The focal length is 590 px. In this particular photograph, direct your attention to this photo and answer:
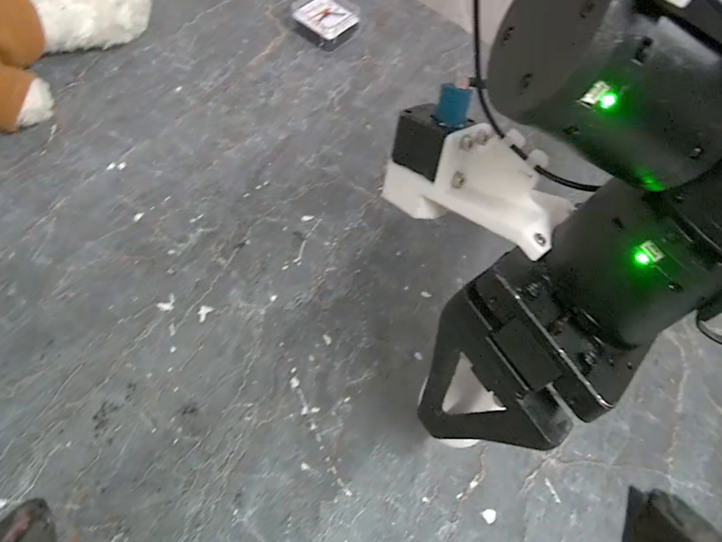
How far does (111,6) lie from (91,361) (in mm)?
300

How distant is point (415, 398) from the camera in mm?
380

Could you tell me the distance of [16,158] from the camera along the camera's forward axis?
1.380ft

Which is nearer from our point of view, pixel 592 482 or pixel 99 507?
pixel 99 507

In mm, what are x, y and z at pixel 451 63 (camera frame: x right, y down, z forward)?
(103, -224, 652)

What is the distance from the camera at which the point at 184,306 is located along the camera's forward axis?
1.247 feet

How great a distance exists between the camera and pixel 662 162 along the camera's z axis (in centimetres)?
18.0

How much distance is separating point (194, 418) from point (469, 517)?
0.162m

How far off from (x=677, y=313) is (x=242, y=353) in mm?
242

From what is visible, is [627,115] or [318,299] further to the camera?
[318,299]

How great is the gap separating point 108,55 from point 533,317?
0.458 metres

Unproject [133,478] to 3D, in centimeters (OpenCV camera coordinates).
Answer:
(-11.8, 9.8, 31.3)

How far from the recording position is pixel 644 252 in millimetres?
220

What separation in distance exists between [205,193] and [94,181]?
0.261 feet

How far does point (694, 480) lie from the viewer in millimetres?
392

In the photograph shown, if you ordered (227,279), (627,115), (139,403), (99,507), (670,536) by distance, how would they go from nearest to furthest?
1. (670,536)
2. (627,115)
3. (99,507)
4. (139,403)
5. (227,279)

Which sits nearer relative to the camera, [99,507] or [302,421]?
[99,507]

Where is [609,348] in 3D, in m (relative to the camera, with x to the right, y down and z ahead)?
(0.102, 0.028, 0.247)

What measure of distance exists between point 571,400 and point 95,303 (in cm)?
28.1

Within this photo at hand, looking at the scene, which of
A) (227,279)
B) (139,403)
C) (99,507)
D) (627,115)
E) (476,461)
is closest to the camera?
(627,115)

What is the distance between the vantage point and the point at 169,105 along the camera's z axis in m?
0.494

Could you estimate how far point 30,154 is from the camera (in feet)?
1.396

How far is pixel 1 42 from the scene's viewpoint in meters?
0.417
